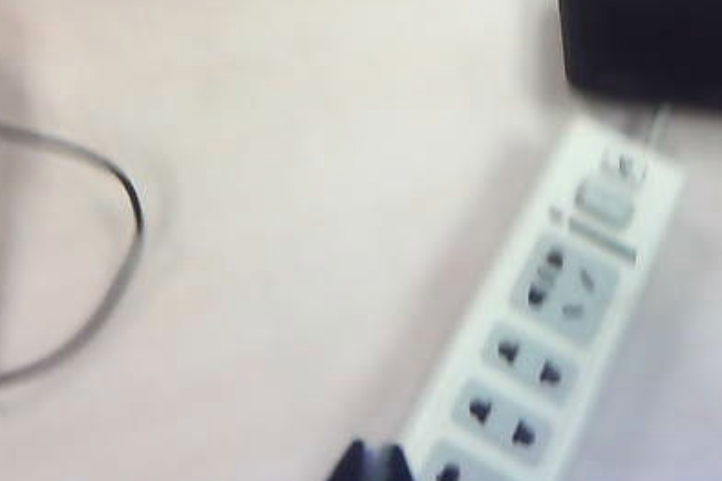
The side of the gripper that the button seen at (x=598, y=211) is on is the right.
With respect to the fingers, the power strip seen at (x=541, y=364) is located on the right.
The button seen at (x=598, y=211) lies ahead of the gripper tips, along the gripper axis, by 20.9 centimetres.
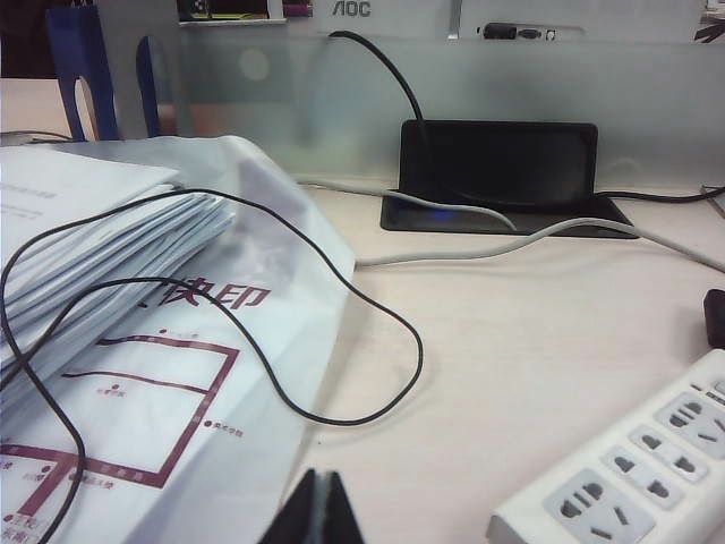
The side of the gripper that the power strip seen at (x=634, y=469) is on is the right.
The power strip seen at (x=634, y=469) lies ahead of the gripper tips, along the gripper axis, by 10.1 centimetres.
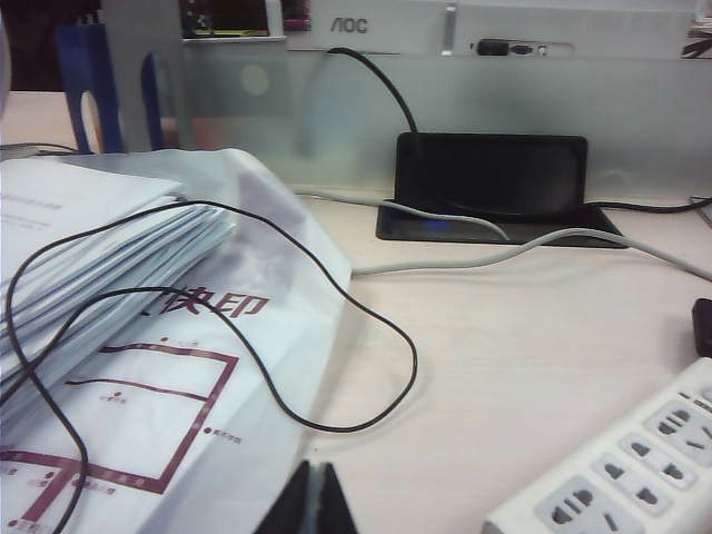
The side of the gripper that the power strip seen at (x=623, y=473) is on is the right.
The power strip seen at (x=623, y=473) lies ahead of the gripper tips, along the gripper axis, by 10.0 centimetres.
